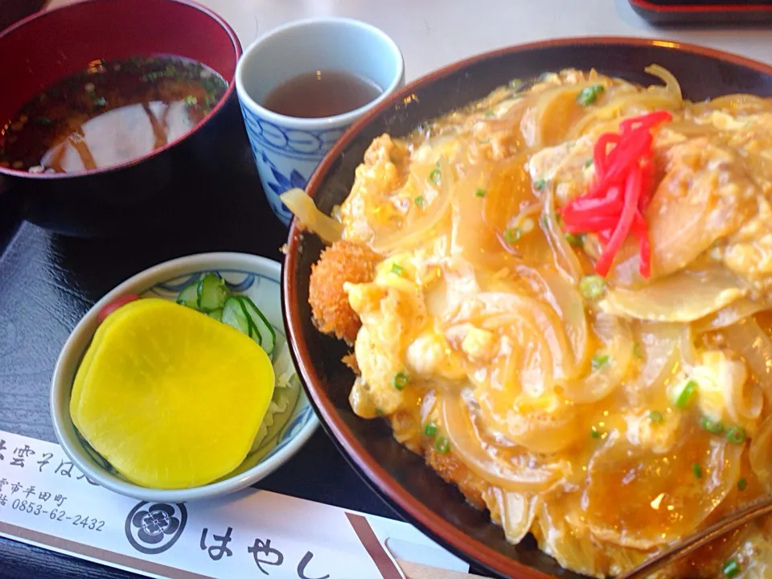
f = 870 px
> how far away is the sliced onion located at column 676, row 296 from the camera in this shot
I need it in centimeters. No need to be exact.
26 centimeters
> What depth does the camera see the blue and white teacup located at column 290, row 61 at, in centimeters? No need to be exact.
38 centimeters
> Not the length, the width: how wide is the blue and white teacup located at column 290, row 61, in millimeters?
75 millimeters
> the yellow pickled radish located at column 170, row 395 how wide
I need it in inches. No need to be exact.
3 inches
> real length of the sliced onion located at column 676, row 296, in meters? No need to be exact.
0.04 meters
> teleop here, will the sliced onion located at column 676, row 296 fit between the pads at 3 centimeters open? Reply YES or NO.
YES
